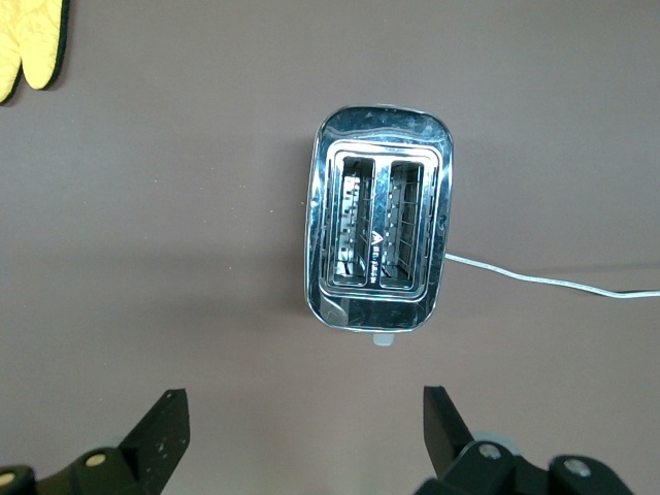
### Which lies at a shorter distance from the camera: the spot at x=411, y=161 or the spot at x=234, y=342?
the spot at x=411, y=161

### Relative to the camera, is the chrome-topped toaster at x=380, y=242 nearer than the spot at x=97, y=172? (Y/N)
Y

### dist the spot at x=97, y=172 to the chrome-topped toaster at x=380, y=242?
17.7 inches

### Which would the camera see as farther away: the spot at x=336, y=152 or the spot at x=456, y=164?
the spot at x=456, y=164

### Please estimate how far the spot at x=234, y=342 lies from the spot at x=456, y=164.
17.3 inches

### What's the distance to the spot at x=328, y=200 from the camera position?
16.8 inches

